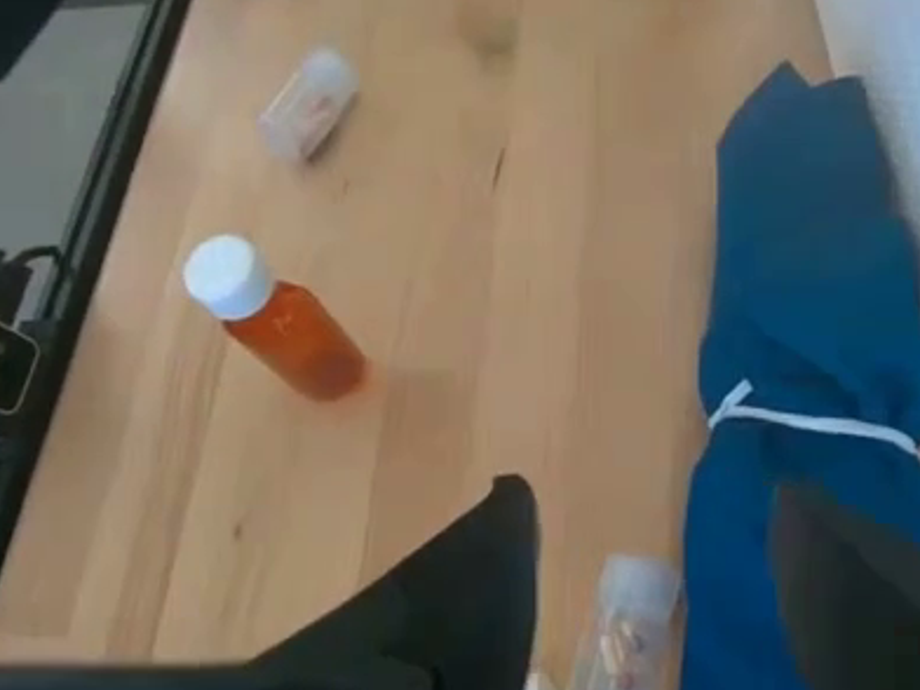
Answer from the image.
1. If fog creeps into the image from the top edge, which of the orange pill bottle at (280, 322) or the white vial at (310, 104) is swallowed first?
The white vial
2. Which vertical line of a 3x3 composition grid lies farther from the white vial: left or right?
Right
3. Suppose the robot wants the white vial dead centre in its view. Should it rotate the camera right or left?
Left
